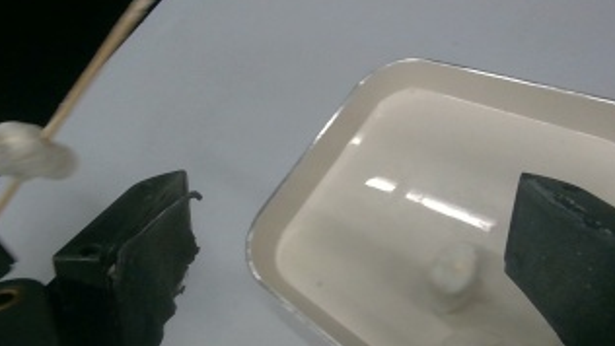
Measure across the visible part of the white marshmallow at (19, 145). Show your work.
Actual span ≈ 1.8 cm
Opposite edges: (19, 123), (19, 177)
Span in the image = 177 - 123 = 54 px
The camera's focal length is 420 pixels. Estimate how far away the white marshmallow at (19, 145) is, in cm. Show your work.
Distance = focal length × actual span / span in the image = 420 × 1.8 / 54 = 14.0 cm
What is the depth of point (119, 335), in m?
0.07
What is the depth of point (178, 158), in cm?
31.1
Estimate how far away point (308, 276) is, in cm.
21.4
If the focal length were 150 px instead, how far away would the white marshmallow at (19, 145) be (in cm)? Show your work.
Distance = focal length × actual span / span in the image = 150 × 1.8 / 54 = 5.0 cm
